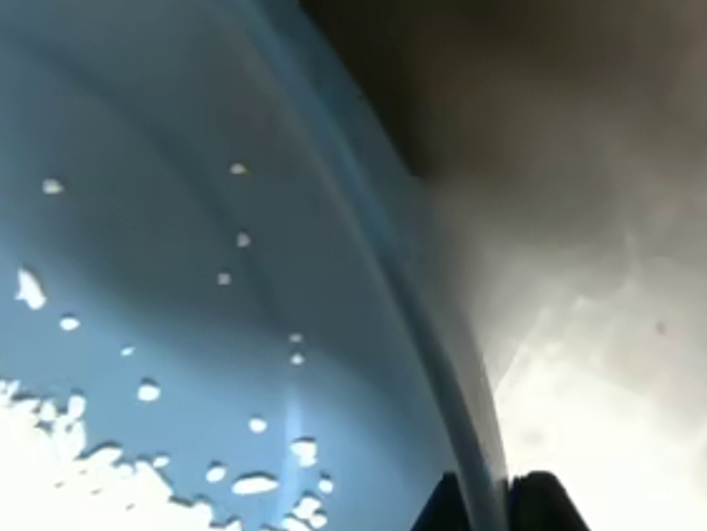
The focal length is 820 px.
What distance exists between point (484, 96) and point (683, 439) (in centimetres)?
7.5

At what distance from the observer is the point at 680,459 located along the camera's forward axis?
0.493ft

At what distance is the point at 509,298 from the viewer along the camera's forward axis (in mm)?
146

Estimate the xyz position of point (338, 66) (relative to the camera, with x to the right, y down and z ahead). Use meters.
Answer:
(-0.002, -0.033, 0.138)

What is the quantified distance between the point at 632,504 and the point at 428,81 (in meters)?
0.089

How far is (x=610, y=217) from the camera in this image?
13.9cm

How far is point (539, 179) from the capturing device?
0.139 metres

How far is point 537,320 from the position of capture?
0.481 ft

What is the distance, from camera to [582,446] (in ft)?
0.499

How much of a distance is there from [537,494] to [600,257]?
0.068 m

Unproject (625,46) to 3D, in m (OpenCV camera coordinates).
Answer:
(0.046, -0.037, 0.131)

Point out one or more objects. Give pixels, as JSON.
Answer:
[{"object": "dish", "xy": [59, 76]}]

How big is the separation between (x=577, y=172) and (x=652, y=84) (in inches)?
0.78

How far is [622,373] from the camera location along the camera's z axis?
0.147 metres

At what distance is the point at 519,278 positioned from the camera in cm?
14.5
